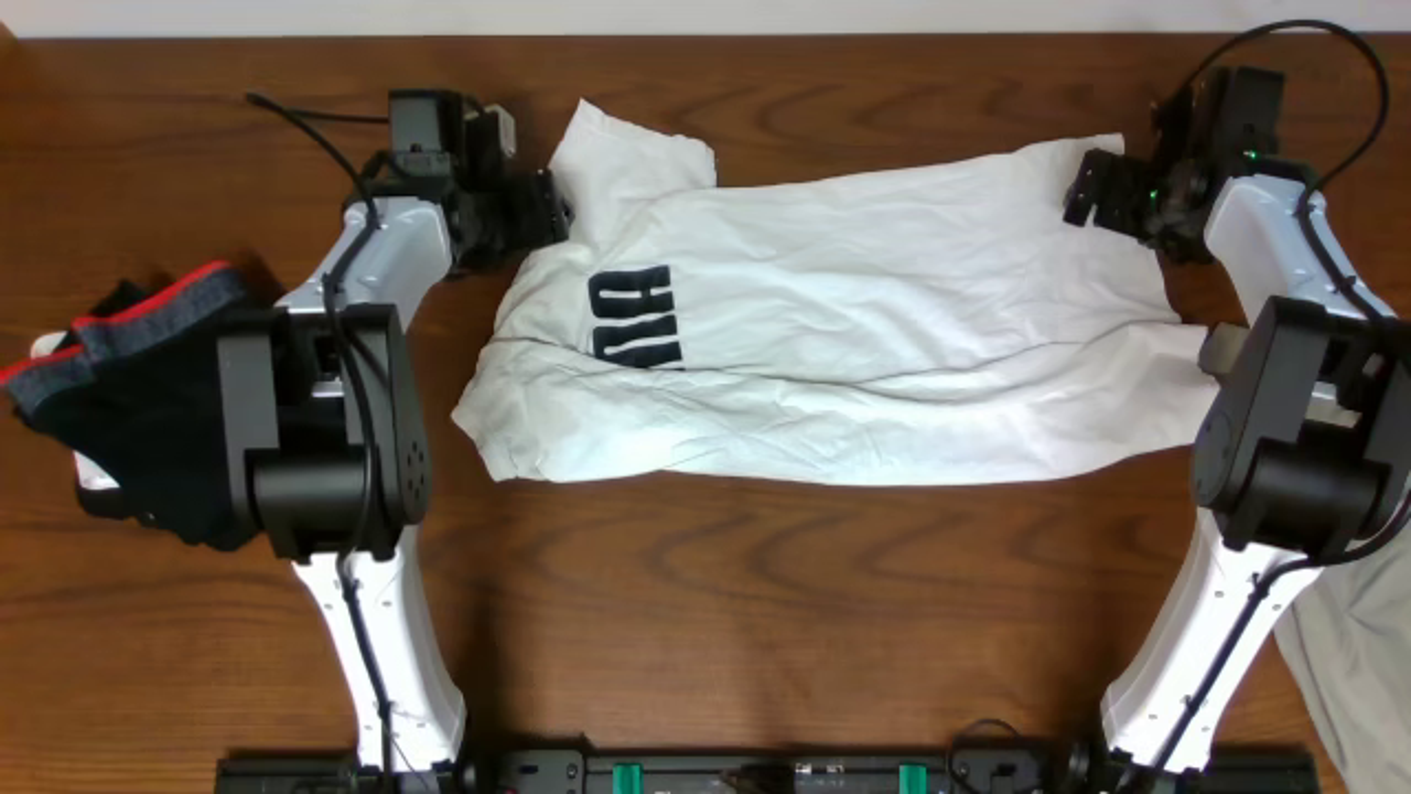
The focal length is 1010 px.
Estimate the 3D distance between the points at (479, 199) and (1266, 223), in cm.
58.4
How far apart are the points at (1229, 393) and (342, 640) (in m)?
0.542
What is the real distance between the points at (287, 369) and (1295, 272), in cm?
58.6
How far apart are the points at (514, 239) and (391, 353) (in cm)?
37.4
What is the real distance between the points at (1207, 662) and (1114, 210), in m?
0.422
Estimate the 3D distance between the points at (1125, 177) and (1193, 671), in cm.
44.6
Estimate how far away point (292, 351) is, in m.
0.565
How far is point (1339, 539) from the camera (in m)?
0.557
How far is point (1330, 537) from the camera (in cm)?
55.8
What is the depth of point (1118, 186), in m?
0.880
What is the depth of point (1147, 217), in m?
0.857
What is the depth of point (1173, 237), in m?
0.842
